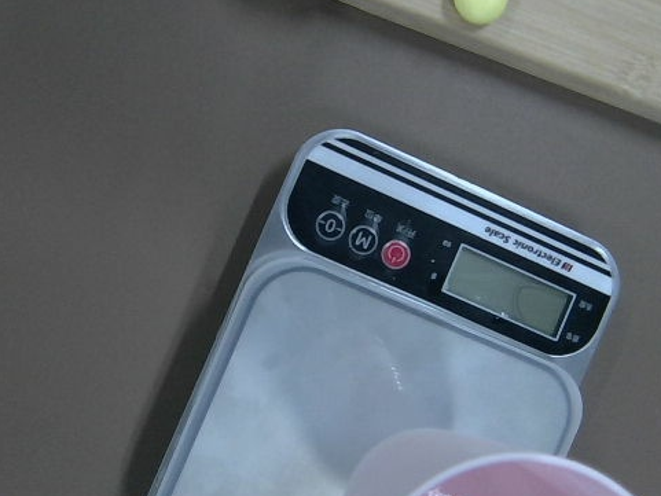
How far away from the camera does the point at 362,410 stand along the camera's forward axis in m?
0.243

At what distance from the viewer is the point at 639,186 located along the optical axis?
0.968 ft

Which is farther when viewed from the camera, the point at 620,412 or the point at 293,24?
the point at 620,412

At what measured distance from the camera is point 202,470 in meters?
0.236

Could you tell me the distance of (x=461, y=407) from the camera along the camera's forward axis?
9.81 inches

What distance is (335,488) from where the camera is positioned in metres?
0.242

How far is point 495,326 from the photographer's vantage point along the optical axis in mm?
266

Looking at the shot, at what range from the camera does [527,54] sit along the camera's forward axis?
269 millimetres

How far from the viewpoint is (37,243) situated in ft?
0.850

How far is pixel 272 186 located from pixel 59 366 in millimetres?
117

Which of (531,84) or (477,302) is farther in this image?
(531,84)

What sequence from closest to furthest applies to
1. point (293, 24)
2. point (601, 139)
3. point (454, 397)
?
point (454, 397) → point (293, 24) → point (601, 139)

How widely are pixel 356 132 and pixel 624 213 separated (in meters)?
0.132

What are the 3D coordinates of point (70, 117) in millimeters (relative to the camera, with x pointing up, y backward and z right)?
(54, -259, -106)

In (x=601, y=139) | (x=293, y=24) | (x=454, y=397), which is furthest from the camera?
(x=601, y=139)

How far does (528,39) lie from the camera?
10.55 inches

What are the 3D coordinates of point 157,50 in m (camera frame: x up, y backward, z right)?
(0.082, -0.262, -0.071)

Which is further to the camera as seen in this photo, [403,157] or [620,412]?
[620,412]

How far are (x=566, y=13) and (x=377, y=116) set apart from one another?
0.088m

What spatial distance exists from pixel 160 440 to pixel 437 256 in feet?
0.461

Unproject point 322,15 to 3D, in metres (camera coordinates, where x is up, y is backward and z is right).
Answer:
(0.098, -0.271, -0.004)

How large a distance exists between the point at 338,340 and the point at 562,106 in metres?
0.147

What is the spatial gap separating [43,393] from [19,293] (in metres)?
0.043
